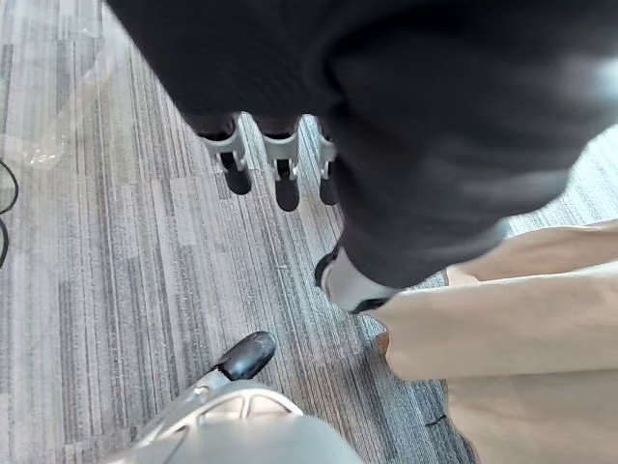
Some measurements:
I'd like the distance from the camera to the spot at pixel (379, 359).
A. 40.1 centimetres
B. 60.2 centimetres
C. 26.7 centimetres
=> B
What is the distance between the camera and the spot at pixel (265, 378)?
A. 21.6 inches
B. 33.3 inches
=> A
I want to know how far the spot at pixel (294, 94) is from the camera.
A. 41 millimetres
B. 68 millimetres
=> B
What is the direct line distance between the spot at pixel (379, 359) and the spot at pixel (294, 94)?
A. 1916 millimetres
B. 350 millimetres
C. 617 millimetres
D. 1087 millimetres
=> C
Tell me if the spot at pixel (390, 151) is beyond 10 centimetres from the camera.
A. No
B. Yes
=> A
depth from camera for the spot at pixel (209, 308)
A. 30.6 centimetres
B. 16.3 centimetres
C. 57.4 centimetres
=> C
